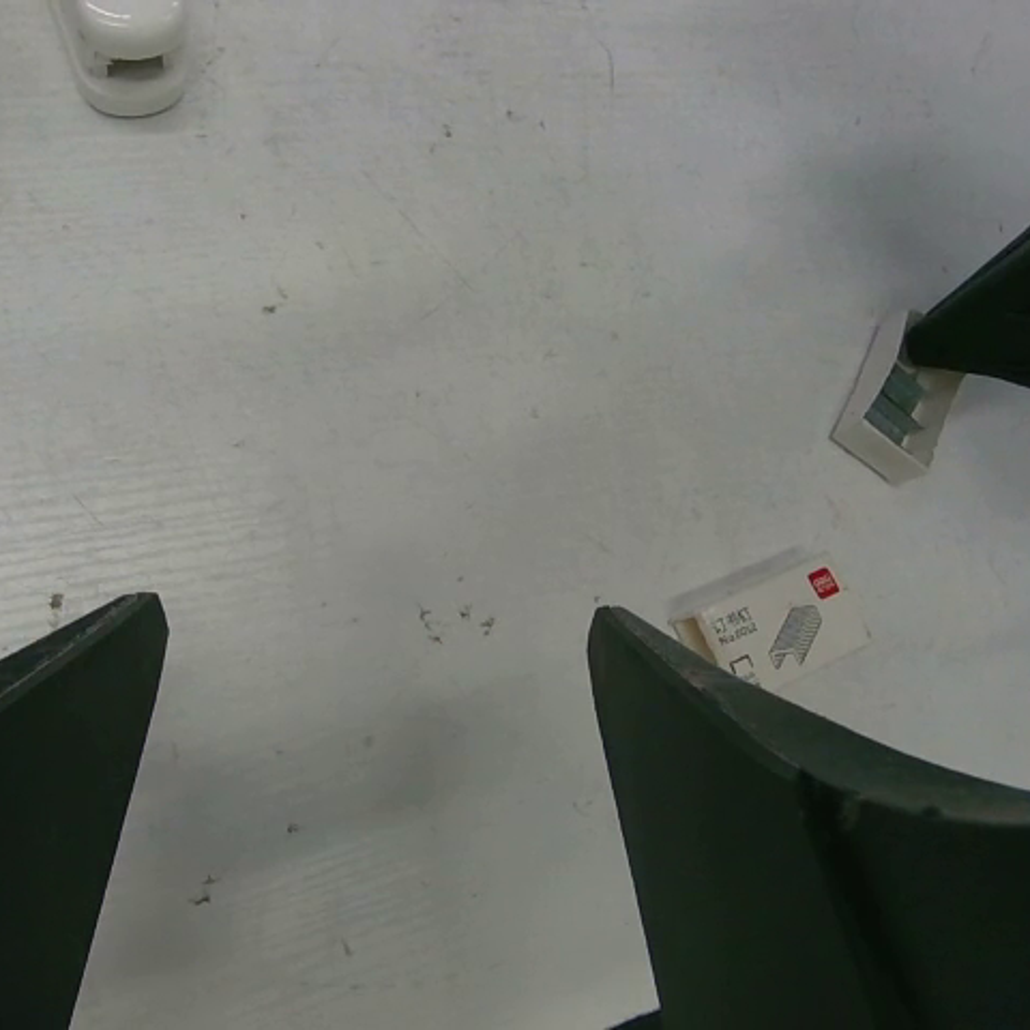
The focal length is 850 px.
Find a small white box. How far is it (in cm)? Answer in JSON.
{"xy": [784, 616], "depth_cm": 24.6}
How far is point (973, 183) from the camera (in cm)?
32.5
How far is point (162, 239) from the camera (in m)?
0.232
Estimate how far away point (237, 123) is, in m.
0.245
